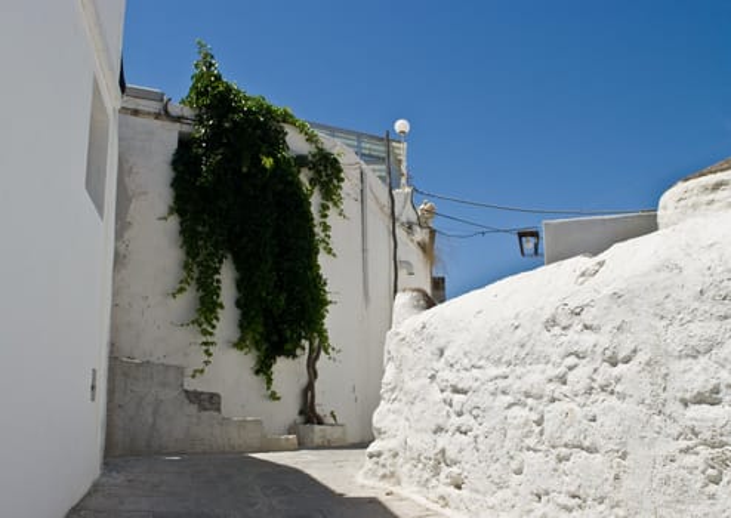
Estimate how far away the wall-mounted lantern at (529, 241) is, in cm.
737.9
